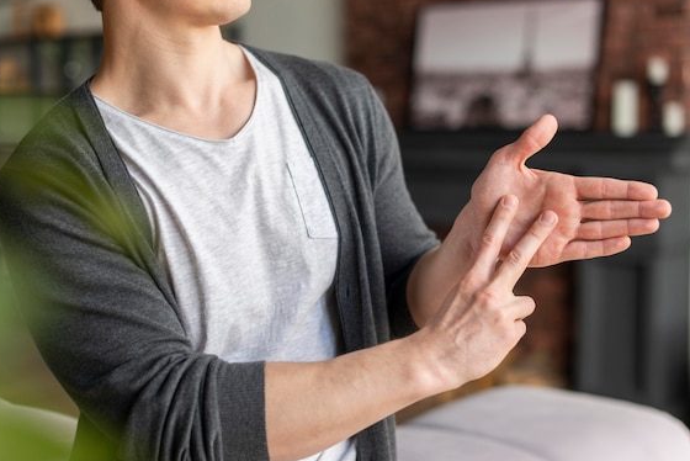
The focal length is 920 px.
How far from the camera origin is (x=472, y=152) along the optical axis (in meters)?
4.20

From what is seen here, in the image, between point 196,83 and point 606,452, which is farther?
point 606,452

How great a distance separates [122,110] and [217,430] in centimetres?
40

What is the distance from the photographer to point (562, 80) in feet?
13.6

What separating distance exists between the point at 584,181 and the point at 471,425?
1.29 m

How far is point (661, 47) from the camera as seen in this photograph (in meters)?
3.95

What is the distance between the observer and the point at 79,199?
36.3 inches

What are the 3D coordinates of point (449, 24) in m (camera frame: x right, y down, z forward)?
(0.51, -1.02, 4.53)

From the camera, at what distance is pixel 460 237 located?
3.51 feet

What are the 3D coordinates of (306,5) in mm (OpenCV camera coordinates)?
(-220, -1274, 5205)

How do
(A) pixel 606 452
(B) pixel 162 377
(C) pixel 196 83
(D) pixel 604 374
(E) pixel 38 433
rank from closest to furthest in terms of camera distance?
(E) pixel 38 433, (B) pixel 162 377, (C) pixel 196 83, (A) pixel 606 452, (D) pixel 604 374

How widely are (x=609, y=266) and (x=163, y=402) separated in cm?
337

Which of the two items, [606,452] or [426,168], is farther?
[426,168]

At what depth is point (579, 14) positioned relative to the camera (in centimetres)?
411

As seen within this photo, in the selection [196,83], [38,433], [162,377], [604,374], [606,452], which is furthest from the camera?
[604,374]

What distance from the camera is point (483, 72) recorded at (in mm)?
4381

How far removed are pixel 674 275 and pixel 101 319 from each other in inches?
133

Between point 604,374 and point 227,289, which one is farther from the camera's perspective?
point 604,374

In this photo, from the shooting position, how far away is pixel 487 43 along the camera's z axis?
4368 mm

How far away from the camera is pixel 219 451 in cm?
88

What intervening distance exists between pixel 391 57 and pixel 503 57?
0.74 m

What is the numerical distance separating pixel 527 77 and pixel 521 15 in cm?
29

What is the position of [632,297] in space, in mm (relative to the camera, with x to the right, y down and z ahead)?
(1230, 287, 3932)
